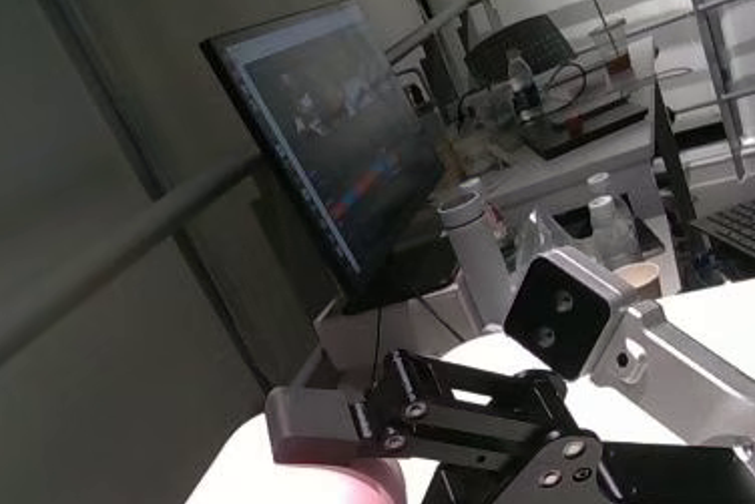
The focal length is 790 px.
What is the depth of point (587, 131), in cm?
155.0
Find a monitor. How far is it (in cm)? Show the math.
Pixel: (332, 123)
Edges: (276, 20), (400, 229)
Apparent size = sqrt((400 - 276)**2 + (229 - 20)**2) = 243 px
Real size ~ 35.5 cm
Distance = focal length * real size / apparent size = 790 * 35.5 / 243 = 115.4 cm
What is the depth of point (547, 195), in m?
1.442
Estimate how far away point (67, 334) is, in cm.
111.2
